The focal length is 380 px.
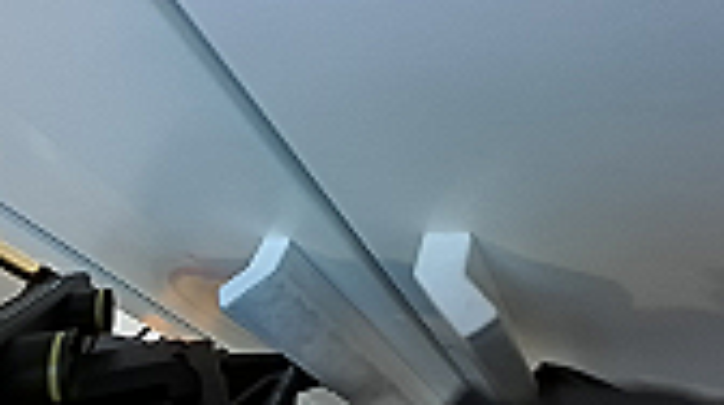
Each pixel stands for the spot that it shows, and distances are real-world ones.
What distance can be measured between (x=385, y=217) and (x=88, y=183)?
0.145 meters

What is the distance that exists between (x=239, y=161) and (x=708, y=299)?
124 mm

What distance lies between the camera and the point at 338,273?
14.3 cm

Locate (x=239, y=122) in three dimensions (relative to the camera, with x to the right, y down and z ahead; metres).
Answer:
(-0.029, -0.022, 0.098)

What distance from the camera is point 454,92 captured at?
70 mm

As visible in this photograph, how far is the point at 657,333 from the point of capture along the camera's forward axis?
0.104 metres

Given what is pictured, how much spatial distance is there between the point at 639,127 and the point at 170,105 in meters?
0.107

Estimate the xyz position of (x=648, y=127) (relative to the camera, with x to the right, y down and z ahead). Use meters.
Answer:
(0.049, -0.013, 0.062)

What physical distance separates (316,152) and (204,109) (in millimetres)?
32

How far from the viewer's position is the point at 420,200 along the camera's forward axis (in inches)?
3.79

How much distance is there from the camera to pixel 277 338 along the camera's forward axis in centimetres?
14.2

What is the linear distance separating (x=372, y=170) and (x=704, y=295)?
0.082 metres

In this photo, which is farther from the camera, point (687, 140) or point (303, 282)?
point (303, 282)

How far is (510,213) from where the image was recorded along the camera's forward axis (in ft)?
0.290

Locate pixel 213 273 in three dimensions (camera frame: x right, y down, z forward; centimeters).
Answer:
(-7.5, 3.7, 20.5)

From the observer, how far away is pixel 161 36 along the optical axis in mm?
84

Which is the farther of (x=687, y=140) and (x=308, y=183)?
(x=308, y=183)

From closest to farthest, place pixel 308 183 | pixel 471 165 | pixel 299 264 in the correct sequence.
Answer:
pixel 471 165, pixel 308 183, pixel 299 264

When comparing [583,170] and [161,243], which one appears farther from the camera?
[161,243]

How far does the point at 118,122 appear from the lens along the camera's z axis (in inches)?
4.71

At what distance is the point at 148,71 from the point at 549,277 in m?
0.118

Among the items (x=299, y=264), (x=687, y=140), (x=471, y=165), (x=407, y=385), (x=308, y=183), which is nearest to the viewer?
(x=687, y=140)

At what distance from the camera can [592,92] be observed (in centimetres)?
6.1
